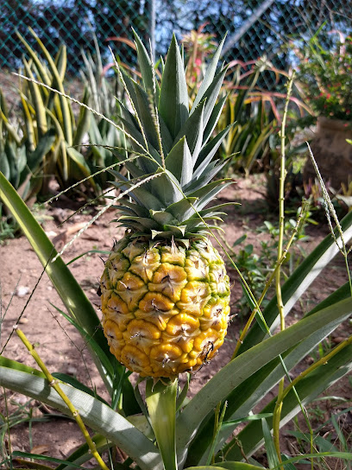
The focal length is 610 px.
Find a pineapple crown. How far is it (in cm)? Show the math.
Position in the image: (171, 149)
Edge pixels: (169, 237), (172, 36)
Size in pixels = sqrt((172 - 169)**2 + (237 - 36)**2) = 201 px
Real size ~ 18.5 cm
Distance = focal length * real size / size in pixels = 610 * 18.5 / 201 = 56.1 cm
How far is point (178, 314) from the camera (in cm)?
53.4
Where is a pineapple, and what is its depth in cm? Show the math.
Position in the image: (167, 226)
Edge pixels: (162, 377), (175, 40)
Size in pixels = sqrt((175 - 162)**2 + (377 - 40)**2) = 337 px
Real size ~ 30.4 cm
Distance = focal length * real size / size in pixels = 610 * 30.4 / 337 = 55.0 cm
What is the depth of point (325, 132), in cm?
148.7
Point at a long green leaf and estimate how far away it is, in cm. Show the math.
Position in the image: (173, 91)
Edge pixels: (173, 34), (173, 137)
Size in pixels = 137 - 34 = 103 px
Real size ~ 9.3 cm
Distance = focal length * real size / size in pixels = 610 * 9.3 / 103 = 55.1 cm
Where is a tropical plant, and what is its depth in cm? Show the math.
Position in the image: (53, 117)
Edge pixels: (30, 28), (70, 184)
Size in pixels = sqrt((70 - 30)**2 + (184 - 28)**2) = 161 px
Real size ~ 33.6 cm
Distance = focal length * real size / size in pixels = 610 * 33.6 / 161 = 127.3 cm
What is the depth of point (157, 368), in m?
0.547
